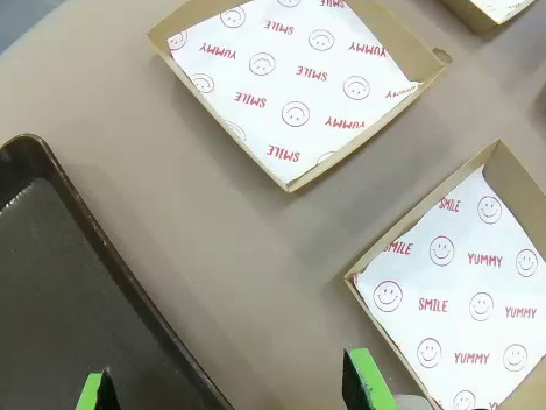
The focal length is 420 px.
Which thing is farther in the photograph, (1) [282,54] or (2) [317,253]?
(1) [282,54]

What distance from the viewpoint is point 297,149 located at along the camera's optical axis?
260mm

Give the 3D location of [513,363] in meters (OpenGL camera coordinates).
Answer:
(0.158, -0.098, -0.228)

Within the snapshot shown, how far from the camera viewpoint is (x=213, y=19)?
285 mm

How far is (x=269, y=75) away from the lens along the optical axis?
10.72 inches

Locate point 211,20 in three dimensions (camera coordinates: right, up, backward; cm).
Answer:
(-4.2, 13.4, -28.4)

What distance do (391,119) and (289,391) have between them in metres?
0.180

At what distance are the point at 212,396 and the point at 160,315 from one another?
0.057 meters

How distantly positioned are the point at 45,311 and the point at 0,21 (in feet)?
4.132

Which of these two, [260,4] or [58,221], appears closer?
[58,221]

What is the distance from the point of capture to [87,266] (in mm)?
242

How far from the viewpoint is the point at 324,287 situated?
0.791 feet

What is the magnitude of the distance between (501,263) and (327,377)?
0.431 feet

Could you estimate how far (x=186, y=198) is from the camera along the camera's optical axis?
254 mm

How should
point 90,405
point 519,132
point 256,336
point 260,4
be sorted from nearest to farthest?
1. point 90,405
2. point 256,336
3. point 519,132
4. point 260,4

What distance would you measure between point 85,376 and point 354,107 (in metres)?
0.241

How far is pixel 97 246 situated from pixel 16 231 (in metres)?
0.066

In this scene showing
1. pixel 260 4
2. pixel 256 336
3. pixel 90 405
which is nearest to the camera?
pixel 90 405

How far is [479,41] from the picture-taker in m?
0.279

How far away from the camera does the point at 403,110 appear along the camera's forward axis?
260mm

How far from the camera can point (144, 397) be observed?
0.223m

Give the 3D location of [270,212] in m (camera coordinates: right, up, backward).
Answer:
(-0.001, -0.004, -0.252)
